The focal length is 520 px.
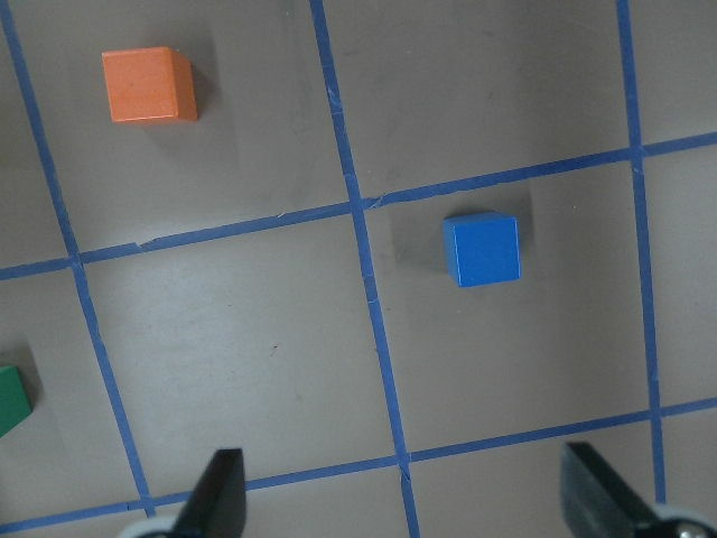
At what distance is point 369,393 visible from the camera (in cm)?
46.7

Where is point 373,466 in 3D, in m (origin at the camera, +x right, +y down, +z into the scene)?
(0.012, 0.183, 0.482)

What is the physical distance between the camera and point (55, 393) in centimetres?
46.5

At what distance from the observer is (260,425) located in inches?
18.61

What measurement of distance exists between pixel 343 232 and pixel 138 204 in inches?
6.75

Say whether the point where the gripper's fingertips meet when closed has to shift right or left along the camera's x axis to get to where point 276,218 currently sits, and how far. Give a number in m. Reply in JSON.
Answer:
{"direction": "left", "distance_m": 0.082}

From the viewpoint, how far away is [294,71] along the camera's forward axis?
1.351 ft

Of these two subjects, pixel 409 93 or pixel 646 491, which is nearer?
pixel 409 93

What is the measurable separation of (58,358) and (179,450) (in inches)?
5.30

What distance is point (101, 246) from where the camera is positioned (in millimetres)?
439

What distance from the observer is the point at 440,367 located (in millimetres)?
462

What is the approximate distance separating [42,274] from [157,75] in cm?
20.6

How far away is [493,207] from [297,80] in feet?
0.623

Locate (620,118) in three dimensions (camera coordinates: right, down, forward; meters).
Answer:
(0.210, -0.122, 0.420)

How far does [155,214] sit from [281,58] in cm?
16.4

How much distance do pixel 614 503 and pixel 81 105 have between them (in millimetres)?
450

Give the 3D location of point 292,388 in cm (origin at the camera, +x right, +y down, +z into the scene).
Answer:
(-6.1, 10.7, 46.6)

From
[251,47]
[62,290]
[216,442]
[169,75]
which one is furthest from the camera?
[216,442]

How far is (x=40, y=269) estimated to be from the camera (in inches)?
17.43

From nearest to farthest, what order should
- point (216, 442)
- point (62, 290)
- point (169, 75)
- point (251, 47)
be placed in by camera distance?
point (169, 75) < point (251, 47) < point (62, 290) < point (216, 442)

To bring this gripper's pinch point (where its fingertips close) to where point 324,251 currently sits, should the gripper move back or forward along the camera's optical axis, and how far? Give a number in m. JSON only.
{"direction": "forward", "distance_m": 0.281}

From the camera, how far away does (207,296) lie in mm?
448

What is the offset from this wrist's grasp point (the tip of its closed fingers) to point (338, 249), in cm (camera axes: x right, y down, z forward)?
(-3.0, -7.4, 28.0)

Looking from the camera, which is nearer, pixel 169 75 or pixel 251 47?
pixel 169 75

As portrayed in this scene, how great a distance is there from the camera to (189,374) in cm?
46.2

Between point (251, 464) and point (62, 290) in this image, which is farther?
point (251, 464)

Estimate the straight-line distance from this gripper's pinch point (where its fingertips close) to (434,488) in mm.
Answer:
363
